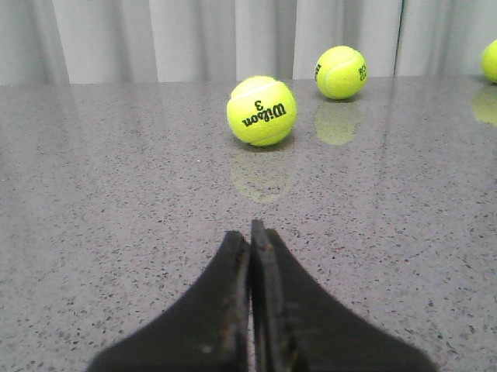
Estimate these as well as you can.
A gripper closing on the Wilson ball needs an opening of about 7 cm.
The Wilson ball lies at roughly 36 cm from the camera.
